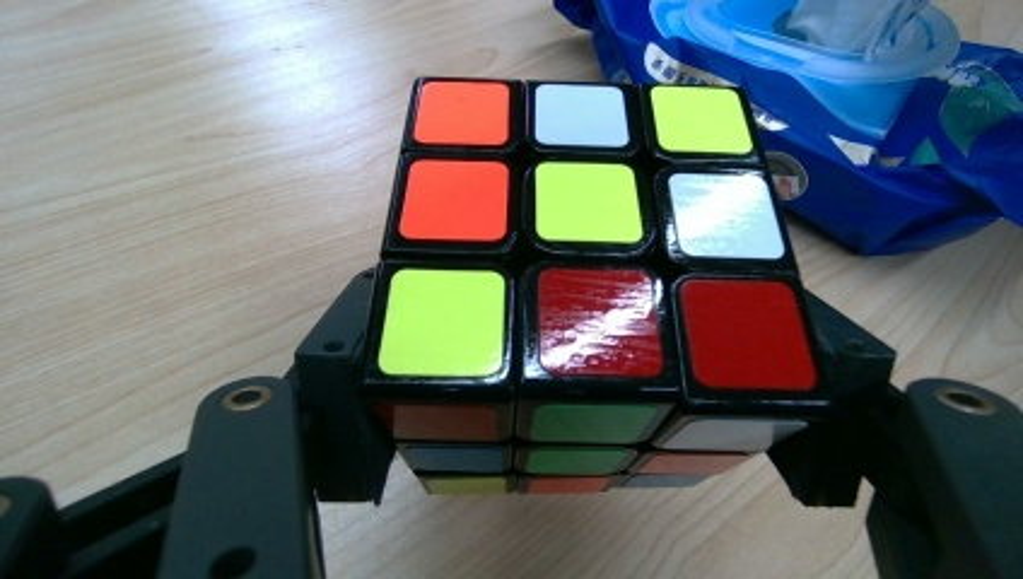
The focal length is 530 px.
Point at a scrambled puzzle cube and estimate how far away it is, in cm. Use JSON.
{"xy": [592, 242], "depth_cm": 7.6}
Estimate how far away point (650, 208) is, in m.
0.079
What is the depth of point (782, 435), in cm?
7.4
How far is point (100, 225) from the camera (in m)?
0.177
